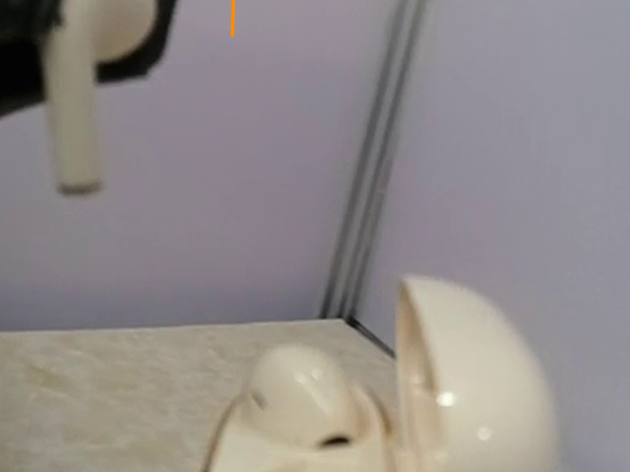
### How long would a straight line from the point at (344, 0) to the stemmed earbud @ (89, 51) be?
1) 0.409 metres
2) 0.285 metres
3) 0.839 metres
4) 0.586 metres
3

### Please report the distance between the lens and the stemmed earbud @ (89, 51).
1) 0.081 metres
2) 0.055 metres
1

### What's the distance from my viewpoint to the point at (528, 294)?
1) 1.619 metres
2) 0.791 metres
2

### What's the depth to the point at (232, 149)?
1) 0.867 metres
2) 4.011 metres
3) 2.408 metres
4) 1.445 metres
1

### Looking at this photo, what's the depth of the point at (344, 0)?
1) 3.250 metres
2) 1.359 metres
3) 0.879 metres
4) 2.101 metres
3

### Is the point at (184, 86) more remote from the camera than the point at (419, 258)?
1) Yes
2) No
2

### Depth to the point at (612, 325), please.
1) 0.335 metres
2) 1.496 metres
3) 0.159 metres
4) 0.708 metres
4

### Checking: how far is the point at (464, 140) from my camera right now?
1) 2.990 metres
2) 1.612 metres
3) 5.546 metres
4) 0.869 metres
4

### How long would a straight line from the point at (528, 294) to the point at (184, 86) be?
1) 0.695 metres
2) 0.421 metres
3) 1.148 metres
2

